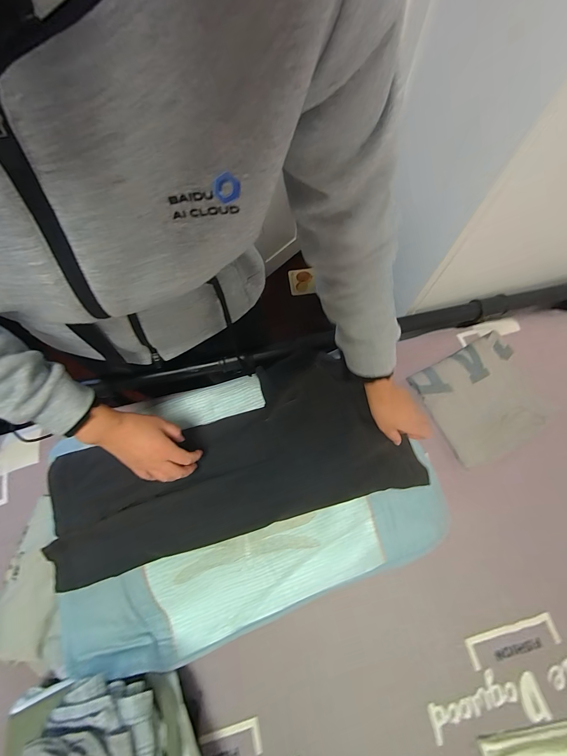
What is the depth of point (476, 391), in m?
0.689
